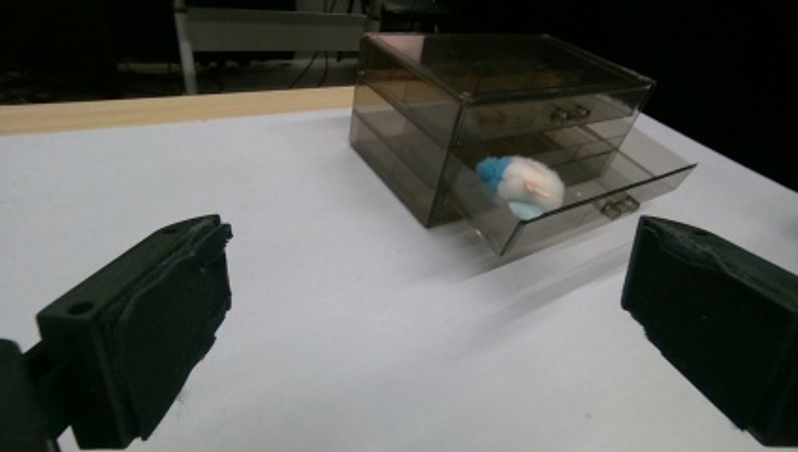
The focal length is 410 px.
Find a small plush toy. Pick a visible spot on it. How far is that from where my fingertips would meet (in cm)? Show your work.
Where the fingertips would meet: at (435, 233), depth ≈ 11.2 cm
Small plush toy: at (524, 183), depth ≈ 24.7 cm
Forward = object depth - fingertip depth = 24.7 - 11.2 = 13.5 cm
Right of the fingertips ≈ 6.5 cm
Down from the fingertips ≈ -2.8 cm
Distance = √(forward² + right² + down²) = √(13.5² + 6.5² + (-2.8)²) = 15.2 cm
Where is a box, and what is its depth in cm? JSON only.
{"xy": [469, 98], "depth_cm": 25.6}
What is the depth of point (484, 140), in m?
0.29
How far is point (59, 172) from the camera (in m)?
0.29
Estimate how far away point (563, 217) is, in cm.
26.3
